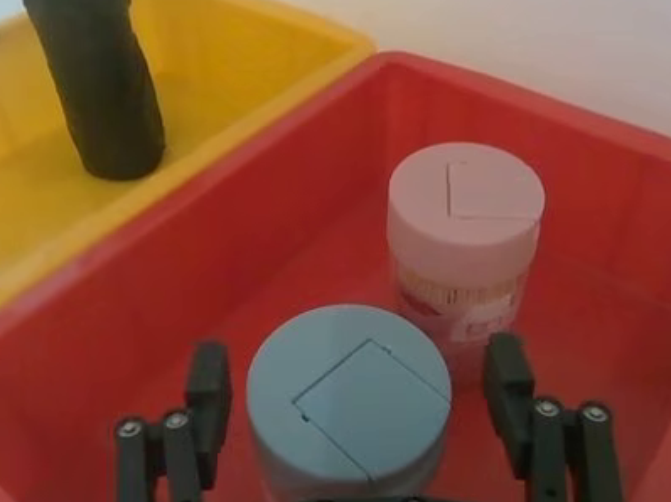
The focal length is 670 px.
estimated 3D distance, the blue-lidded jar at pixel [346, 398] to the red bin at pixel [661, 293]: 0.183 meters
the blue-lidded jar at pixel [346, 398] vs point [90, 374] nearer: the blue-lidded jar at pixel [346, 398]
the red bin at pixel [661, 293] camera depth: 0.276 meters
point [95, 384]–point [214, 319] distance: 0.057 meters
